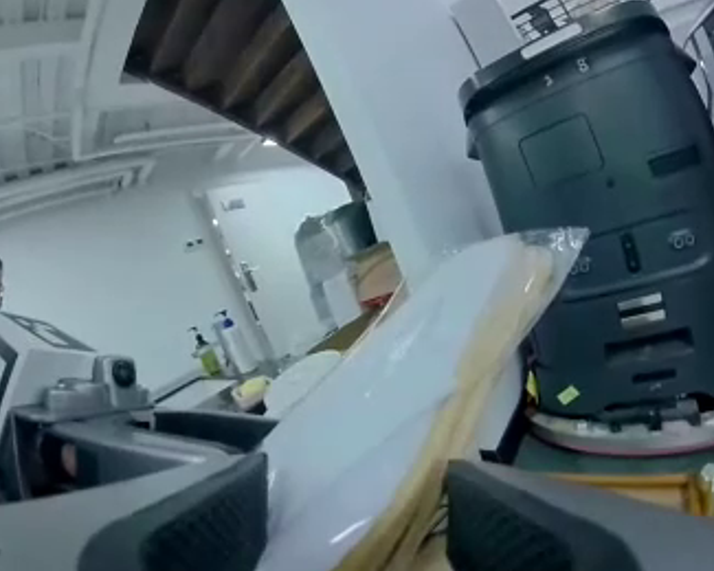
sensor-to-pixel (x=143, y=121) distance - 2.34 m
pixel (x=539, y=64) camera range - 0.58 m
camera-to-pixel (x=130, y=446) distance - 0.11 m
